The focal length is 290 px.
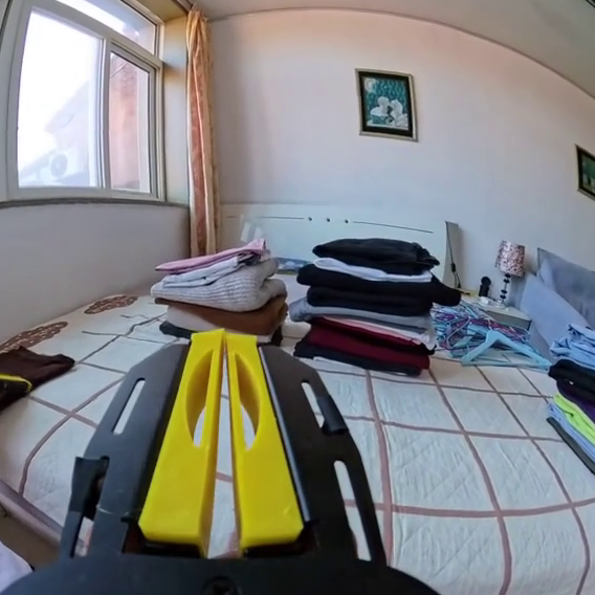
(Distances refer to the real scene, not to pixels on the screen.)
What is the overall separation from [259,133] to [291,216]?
725 mm

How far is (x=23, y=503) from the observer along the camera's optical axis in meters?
0.251

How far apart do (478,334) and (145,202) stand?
1.836m

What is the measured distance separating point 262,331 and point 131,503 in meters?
0.729

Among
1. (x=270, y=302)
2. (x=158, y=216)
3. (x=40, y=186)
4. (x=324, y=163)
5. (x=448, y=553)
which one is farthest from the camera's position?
(x=324, y=163)

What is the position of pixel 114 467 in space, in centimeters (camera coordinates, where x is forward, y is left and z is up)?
(5.4, 4.4, -4.0)

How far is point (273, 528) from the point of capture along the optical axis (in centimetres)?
5.1

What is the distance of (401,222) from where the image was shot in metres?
2.295

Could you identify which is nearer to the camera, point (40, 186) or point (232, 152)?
point (40, 186)

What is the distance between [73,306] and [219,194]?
5.166ft

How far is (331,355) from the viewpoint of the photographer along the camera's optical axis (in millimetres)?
749

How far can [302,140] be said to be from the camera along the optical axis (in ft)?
7.384

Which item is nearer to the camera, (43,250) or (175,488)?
(175,488)

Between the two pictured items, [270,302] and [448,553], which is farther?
[270,302]

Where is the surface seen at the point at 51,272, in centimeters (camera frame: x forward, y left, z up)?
(98.1, 101.7, 17.1)

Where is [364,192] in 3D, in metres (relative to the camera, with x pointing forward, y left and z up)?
(2.283, -0.528, 0.821)

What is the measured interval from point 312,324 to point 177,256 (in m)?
1.537

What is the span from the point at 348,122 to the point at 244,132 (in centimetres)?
80.7

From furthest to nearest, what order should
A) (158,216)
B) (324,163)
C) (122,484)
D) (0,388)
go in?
(324,163), (158,216), (0,388), (122,484)

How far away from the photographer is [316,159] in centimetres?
227.0

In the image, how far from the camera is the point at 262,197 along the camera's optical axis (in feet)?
7.693

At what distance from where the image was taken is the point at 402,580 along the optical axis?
3.9cm

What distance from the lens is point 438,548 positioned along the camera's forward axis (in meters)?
0.259
